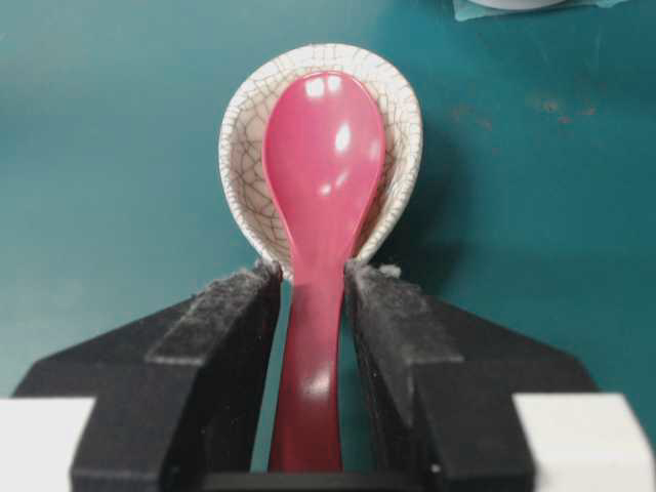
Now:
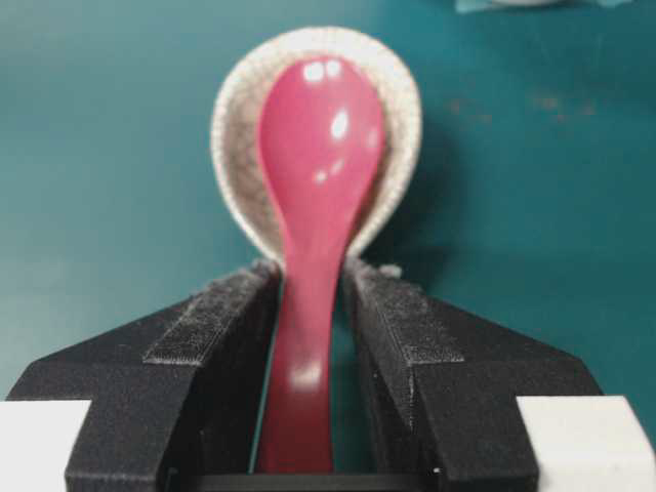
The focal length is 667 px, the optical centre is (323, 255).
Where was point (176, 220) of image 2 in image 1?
[188, 238]
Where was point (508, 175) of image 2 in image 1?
[512, 179]
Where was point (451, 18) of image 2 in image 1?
[450, 27]
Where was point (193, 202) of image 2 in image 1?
[204, 220]
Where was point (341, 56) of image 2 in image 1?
[341, 72]
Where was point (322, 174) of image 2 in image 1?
[327, 187]
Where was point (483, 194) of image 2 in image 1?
[488, 198]
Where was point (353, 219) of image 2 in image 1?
[358, 229]
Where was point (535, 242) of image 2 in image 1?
[541, 244]
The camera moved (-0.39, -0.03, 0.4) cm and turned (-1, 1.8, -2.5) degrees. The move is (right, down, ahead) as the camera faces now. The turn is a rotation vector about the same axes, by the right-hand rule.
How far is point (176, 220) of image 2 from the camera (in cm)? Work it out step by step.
In image 1: (188, 238)
Lens distortion: small
Without the rotation = (188, 238) rotated by (1, -1.8, 2.5) degrees = (167, 220)
Disparity in x = 167 - 176 = -9 px, too small to triangulate
Depth ≈ 21.8 cm
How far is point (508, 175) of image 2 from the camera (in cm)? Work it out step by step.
In image 1: (512, 179)
Lens distortion: small
Without the rotation = (512, 179) rotated by (1, -1.8, 2.5) degrees = (493, 176)
Disparity in x = 493 - 508 = -15 px
Pixels from centre = 493 - 323 = 170 px
Depth = (focal length * move right - pixels from centre * move ahead) / disparity = (667 * (-0.39) - 170 * 0.4) / (-15) = (-260.13 - 68) / (-15) = -328.13 / (-15) = 21.9 cm
